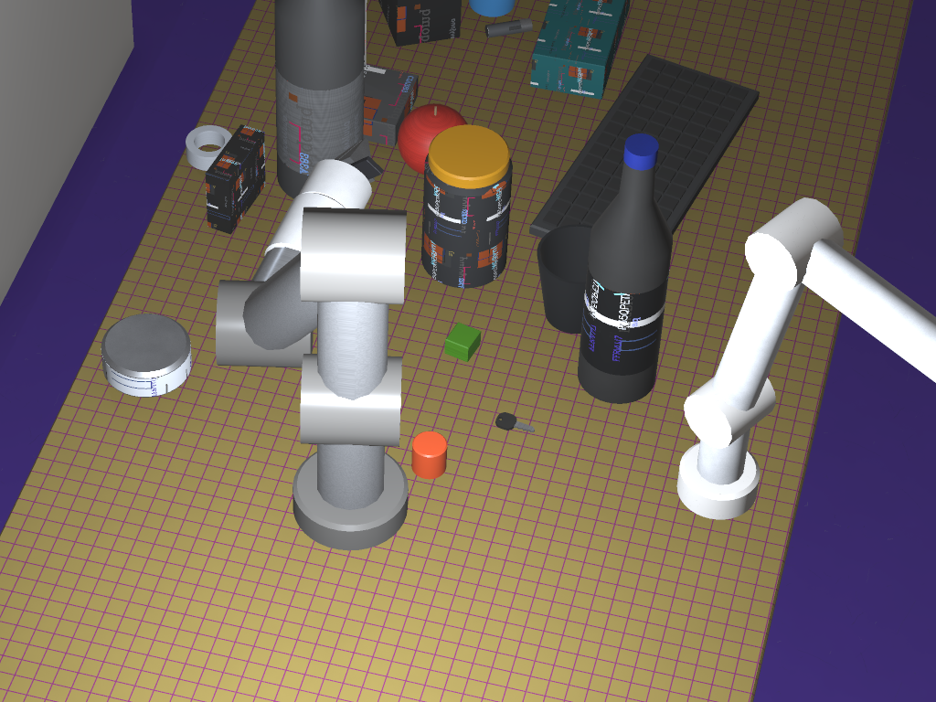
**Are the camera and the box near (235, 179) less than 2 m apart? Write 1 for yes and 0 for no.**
0

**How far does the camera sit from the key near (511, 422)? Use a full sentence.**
The range from the camera to the key near (511, 422) is 2.72 m.

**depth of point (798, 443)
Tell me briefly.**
Point (798, 443) lies at roughly 2.72 m from the camera.

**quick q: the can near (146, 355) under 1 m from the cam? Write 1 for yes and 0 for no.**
0

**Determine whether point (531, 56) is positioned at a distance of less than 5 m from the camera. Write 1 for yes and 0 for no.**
1

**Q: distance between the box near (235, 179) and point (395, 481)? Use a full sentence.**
Between the box near (235, 179) and point (395, 481), the distance is 0.40 m.

